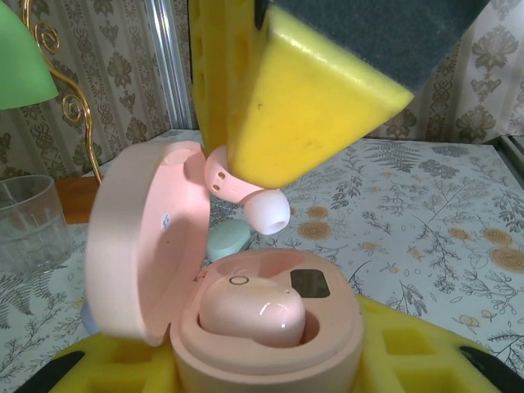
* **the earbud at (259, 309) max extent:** 2.0 centimeters.
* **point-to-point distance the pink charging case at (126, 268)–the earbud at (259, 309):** 2.4 centimeters.
